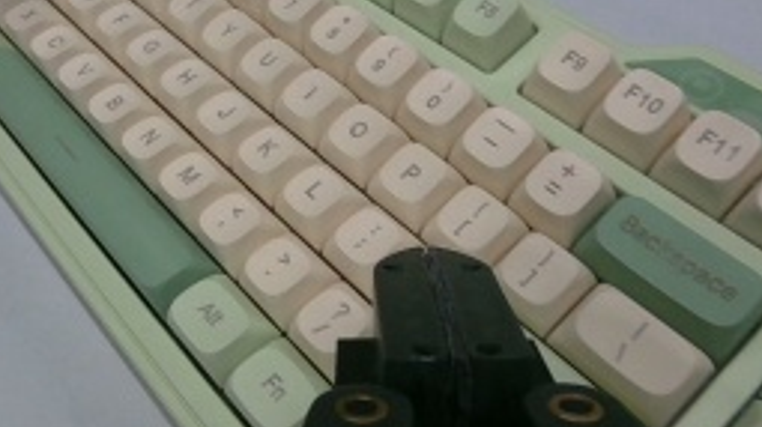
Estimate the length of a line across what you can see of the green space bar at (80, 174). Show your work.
Actual span ≈ 1.7 cm
Edges: (60, 193), (106, 151)
Span in pixels = √((106 - 60)² + (193 - 151)²) = 62 px
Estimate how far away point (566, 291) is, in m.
0.134
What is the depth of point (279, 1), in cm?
18.7
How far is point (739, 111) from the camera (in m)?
0.150
